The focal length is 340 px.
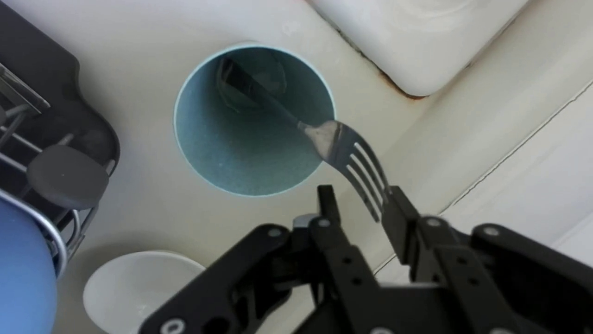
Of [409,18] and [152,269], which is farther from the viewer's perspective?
[152,269]

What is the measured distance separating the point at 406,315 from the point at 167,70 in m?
0.273

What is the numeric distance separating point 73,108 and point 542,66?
37.0cm

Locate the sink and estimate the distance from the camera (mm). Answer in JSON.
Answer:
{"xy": [431, 51], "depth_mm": 302}

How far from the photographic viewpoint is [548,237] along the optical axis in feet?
0.753

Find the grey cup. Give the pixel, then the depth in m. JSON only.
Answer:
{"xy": [231, 148], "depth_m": 0.251}

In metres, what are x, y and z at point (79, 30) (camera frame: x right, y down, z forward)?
(-0.169, -0.107, 0.262)

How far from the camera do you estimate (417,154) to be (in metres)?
0.323

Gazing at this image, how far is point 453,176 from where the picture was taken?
0.951ft

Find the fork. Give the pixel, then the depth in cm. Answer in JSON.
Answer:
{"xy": [325, 136], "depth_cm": 19.4}

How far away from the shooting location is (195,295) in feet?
0.294

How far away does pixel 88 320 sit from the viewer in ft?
1.256

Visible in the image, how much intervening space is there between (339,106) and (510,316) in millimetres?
270

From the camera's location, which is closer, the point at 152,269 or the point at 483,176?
the point at 483,176

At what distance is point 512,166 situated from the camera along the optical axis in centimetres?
27.1

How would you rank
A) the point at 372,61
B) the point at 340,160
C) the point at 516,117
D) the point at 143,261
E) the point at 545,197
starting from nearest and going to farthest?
the point at 340,160 → the point at 545,197 → the point at 516,117 → the point at 372,61 → the point at 143,261

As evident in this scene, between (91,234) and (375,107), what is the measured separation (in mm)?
310

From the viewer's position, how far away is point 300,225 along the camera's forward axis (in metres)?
0.138

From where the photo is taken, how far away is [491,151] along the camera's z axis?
0.913 feet

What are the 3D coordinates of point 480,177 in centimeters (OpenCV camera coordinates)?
(15.0, 0.7, 28.2)
